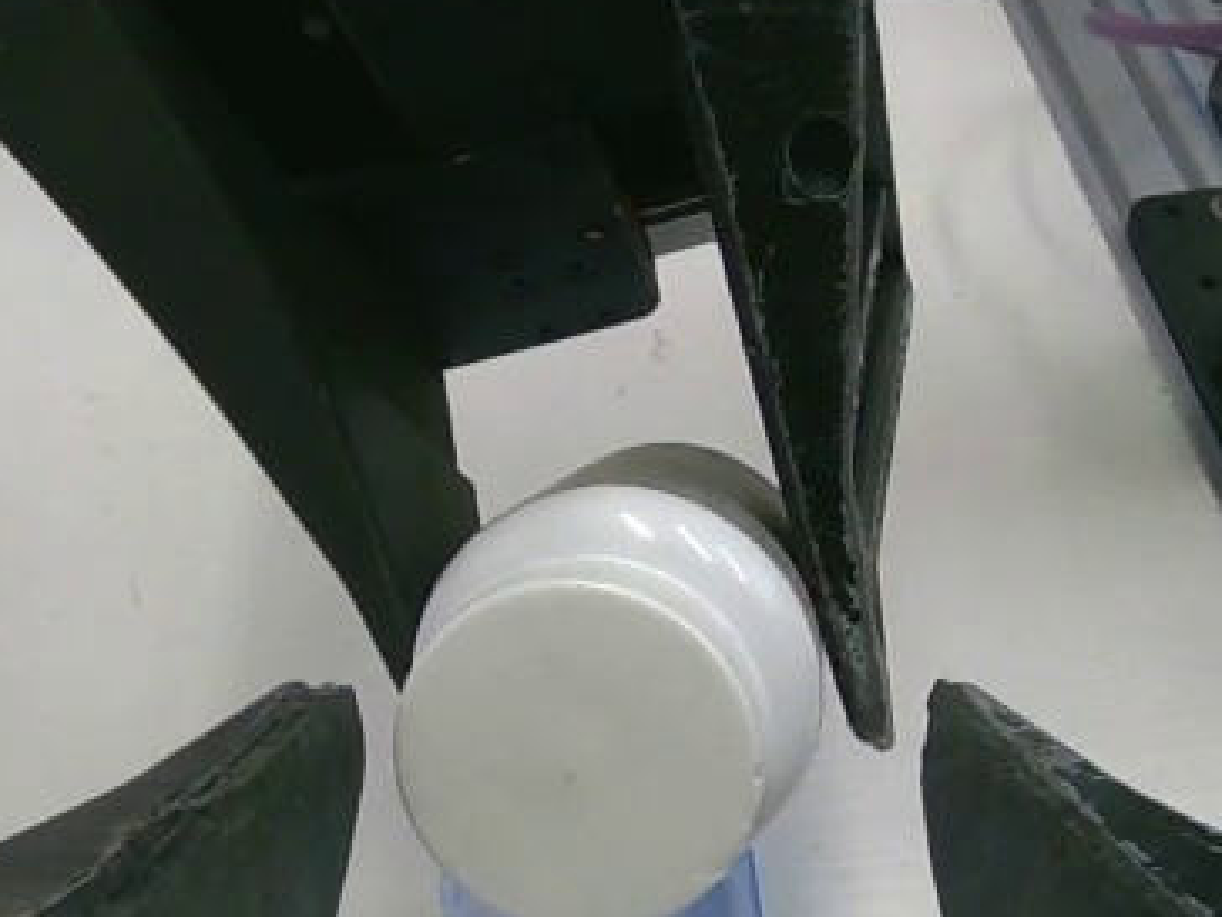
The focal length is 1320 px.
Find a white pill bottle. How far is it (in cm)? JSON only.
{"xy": [612, 703], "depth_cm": 13.4}
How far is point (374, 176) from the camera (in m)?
0.179
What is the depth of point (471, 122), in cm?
17.1
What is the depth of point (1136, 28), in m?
0.498
